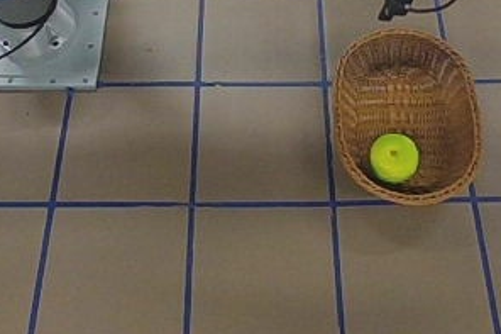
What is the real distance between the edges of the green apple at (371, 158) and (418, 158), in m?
0.077
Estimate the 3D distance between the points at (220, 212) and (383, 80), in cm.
39.0
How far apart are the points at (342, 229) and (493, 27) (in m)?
0.529
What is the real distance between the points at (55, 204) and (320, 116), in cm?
49.2
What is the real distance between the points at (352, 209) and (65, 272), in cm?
48.3
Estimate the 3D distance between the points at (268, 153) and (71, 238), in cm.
36.2
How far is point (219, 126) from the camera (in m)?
1.138
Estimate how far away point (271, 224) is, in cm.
104.6
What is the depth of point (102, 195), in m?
1.072
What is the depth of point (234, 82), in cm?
118.3
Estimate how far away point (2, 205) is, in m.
1.062
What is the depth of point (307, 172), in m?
1.093
